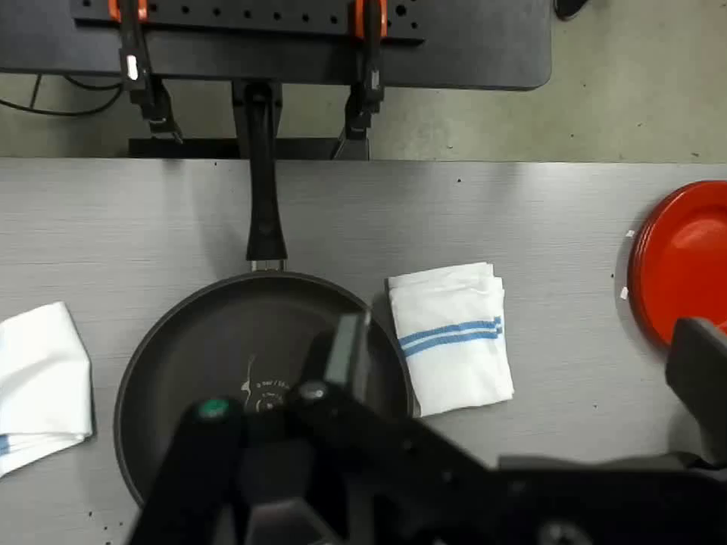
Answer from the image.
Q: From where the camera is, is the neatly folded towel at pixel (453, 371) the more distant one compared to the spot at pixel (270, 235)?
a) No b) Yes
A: b
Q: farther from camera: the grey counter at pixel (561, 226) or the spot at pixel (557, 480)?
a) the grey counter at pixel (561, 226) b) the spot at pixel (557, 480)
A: a
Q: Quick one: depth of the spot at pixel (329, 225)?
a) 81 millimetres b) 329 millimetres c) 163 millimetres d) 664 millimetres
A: d
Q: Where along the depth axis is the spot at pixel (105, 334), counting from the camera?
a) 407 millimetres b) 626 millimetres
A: b
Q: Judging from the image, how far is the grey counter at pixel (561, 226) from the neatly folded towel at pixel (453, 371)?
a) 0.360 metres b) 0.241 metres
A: b
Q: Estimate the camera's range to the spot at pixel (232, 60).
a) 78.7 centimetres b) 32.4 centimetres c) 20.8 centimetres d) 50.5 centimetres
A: d
